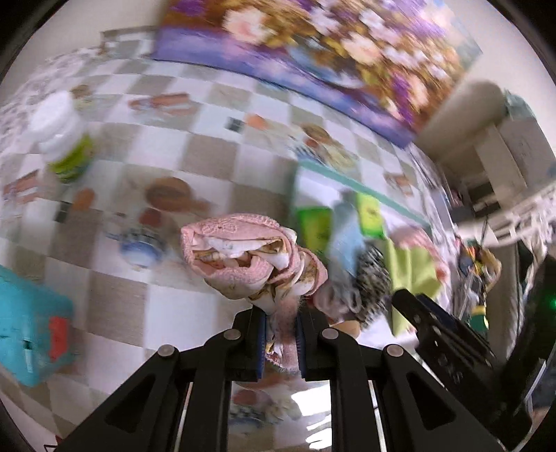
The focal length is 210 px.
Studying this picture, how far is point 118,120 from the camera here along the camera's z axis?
0.19 meters

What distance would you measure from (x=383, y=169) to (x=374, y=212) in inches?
5.72

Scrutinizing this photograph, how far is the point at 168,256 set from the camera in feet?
0.60

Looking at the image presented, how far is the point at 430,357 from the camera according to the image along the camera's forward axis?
0.286 ft

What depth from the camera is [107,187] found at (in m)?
0.17

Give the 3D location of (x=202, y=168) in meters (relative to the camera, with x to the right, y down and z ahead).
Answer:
(-0.083, -0.079, 0.220)

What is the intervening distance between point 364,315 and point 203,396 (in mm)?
195

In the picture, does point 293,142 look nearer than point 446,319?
No

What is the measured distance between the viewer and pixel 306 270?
10.4 cm

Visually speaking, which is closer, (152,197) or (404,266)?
(152,197)

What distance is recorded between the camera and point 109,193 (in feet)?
0.56

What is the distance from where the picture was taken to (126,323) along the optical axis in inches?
5.81

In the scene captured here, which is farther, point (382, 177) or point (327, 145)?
point (382, 177)

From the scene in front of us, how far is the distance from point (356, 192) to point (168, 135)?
10.00 inches

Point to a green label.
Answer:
[73,160]

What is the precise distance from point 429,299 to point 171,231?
0.867 ft

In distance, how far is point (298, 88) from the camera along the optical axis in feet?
1.06

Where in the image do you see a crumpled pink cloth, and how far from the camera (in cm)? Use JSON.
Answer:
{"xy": [243, 259], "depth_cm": 9.0}

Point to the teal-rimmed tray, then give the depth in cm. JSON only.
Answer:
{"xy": [351, 184], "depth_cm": 27.3}

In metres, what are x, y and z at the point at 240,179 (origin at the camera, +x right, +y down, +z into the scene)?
(-0.041, -0.067, 0.234)

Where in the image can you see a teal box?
(28, 320)
